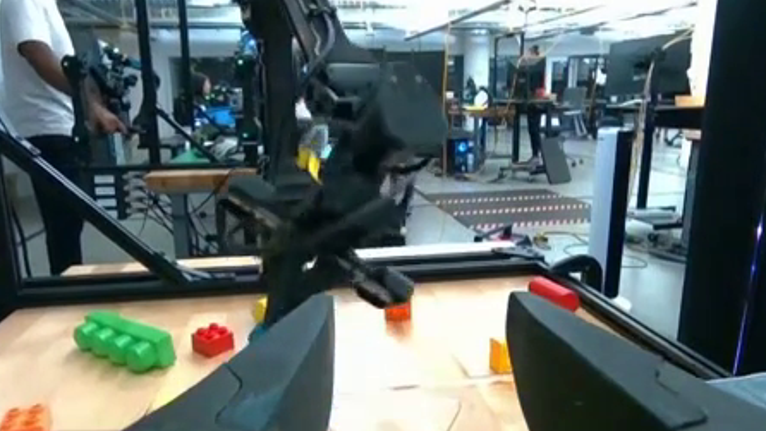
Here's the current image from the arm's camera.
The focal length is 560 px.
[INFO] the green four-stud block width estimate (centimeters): 4.8
